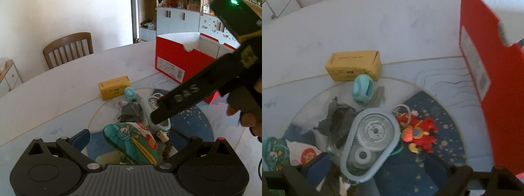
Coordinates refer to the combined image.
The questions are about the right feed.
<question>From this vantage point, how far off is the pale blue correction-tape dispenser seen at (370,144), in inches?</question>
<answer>That's 7.4 in.</answer>
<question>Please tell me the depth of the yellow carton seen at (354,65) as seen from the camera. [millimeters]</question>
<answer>Roughly 237 mm.</answer>
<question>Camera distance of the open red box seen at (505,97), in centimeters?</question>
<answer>Depth: 13.3 cm.</answer>
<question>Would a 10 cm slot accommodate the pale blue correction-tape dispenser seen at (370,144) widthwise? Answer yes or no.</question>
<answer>yes</answer>
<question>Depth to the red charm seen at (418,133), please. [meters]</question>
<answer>The camera is 0.189 m from the red charm seen at (418,133).</answer>
